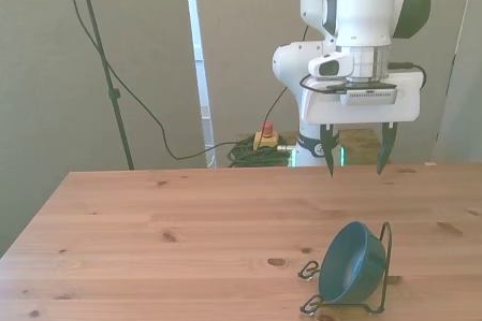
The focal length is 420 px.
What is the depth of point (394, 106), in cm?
70.5
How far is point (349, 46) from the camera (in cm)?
65.3
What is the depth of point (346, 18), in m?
0.641
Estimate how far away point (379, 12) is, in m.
0.624
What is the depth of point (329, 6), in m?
0.687
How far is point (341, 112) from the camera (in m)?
0.711
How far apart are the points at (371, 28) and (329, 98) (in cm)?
12.4
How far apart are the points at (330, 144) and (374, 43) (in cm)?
17.9
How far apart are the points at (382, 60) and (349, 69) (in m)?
0.052
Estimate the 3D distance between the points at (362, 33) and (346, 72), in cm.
6.0
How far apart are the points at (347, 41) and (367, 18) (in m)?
0.043
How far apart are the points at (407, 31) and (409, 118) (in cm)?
15.1
